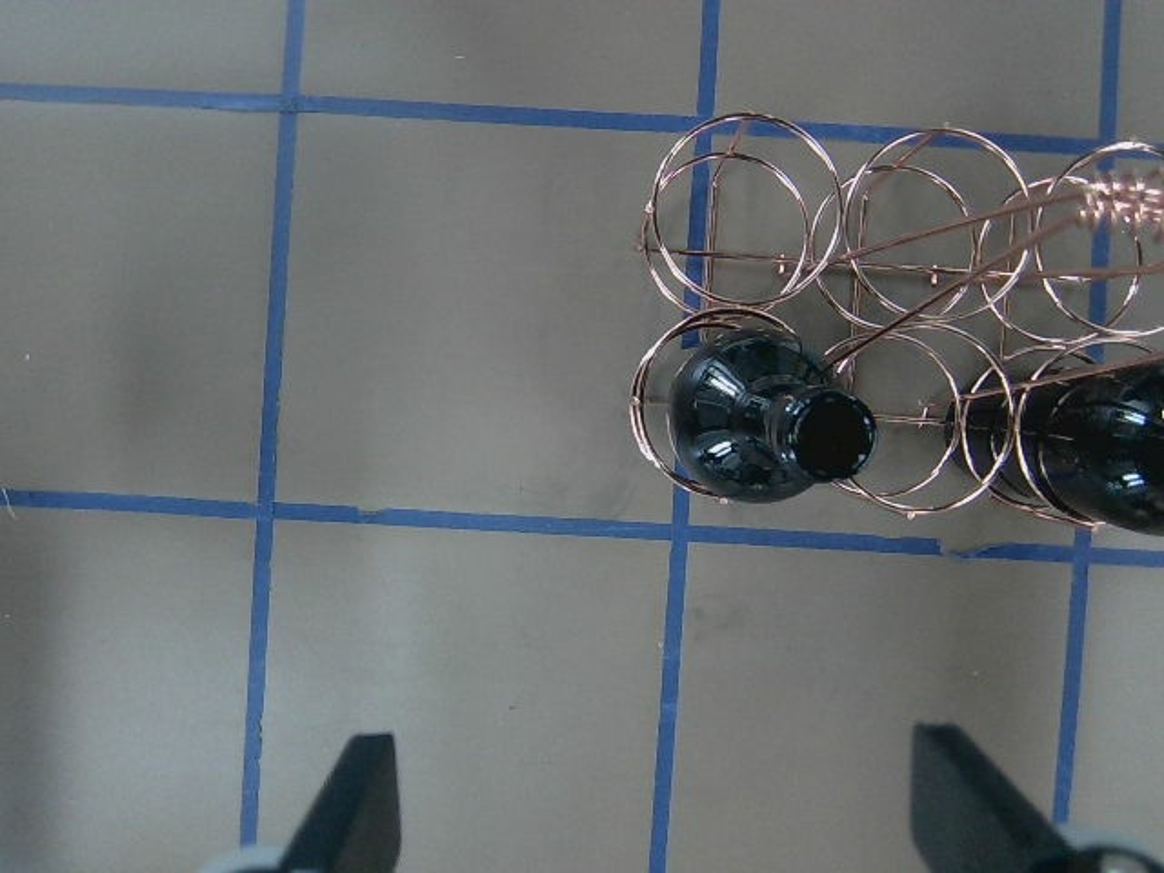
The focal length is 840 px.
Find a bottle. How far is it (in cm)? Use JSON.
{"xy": [766, 428], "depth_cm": 26.6}
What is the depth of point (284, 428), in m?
0.493
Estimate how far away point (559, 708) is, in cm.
49.7
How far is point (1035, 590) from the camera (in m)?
0.494
